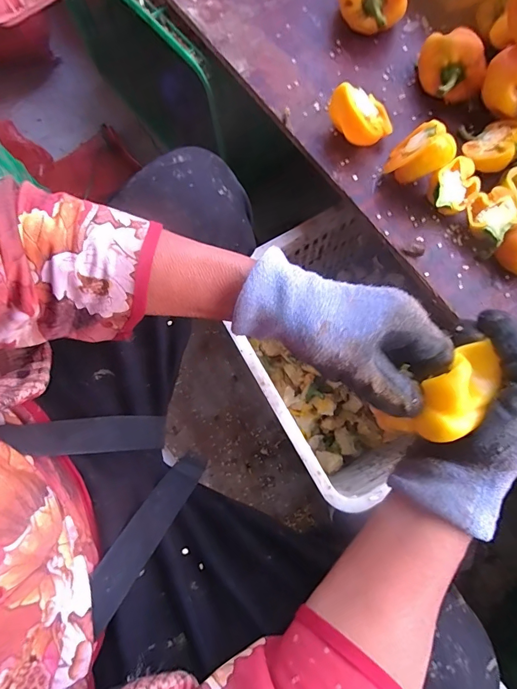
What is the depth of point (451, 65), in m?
0.446
